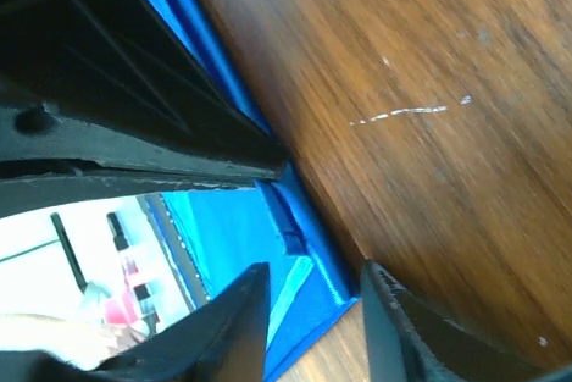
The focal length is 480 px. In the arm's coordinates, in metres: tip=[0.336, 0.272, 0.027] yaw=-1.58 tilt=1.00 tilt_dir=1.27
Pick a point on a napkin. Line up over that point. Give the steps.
Napkin: pixel (298, 249)
Going straight down, the gripper lands at: (356, 252)
Offset right in the image ≈ -0.015 m
Offset up in the image ≈ -0.003 m
Image right, in the arm's axes = (cos(yaw), sin(yaw)) = (cos(-1.58), sin(-1.58)) = (-0.009, -1.000)
Image up, in the arm's axes = (-sin(yaw), cos(yaw)) = (1.000, -0.009)
Move = offset right × image right + offset up × image up = -0.015 × (-0.009, -1.000) + (-0.003) × (1.000, -0.009) = (-0.003, 0.015) m
Target = tip + move = (0.336, 0.272) + (-0.003, 0.015) = (0.333, 0.287) m
Distance to move = √((-0.003)² + 0.015²) = 0.015 m
Lined up already (within 0.02 m)? 0.015 < 0.02, so yes
